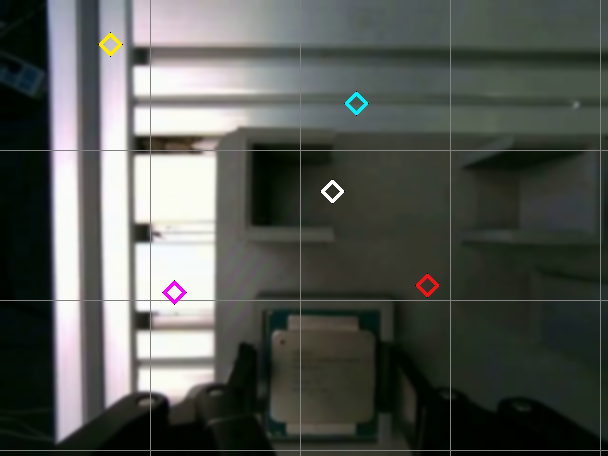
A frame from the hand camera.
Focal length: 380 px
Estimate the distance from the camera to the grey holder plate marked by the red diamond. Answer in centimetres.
16.6
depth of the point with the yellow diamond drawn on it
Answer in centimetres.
16.8
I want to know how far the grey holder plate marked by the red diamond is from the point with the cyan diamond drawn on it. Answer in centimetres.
8.8
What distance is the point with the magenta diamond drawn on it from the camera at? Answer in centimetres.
17.0
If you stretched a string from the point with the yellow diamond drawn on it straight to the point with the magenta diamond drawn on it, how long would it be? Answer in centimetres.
11.6
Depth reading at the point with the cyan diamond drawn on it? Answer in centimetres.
17.1
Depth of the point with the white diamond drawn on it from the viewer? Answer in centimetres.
16.6
